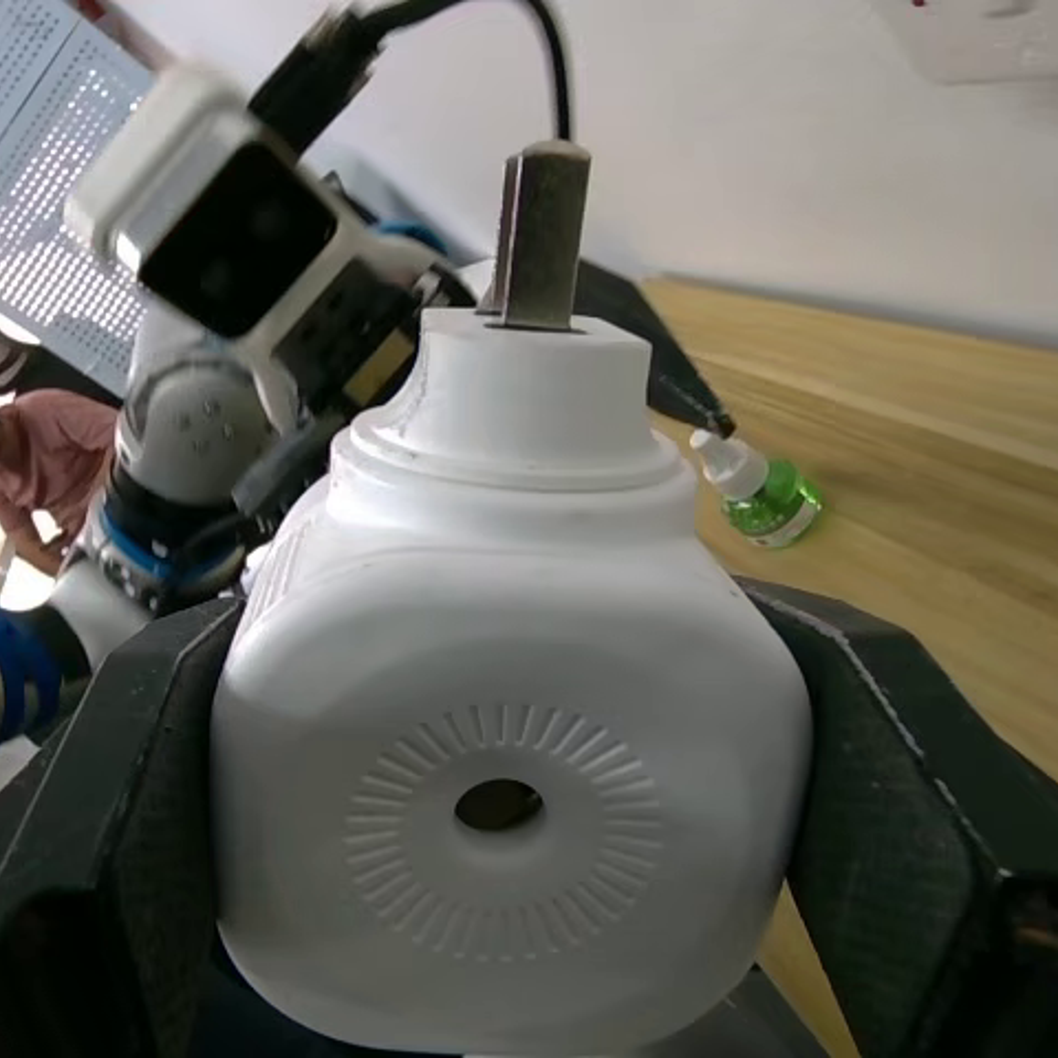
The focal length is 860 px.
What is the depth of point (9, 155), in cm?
118.0
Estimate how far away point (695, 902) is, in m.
0.081
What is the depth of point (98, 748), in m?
0.068
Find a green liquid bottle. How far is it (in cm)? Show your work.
Position in the image: (772, 505)
Edge pixels: (724, 507), (772, 459)
Apparent size = sqrt((772 - 724)**2 + (507 - 459)**2) = 68 px
True size ~ 3.4 cm
Depth = focal length * true size / apparent size = 860 * 3.4 / 68 = 43.0 cm
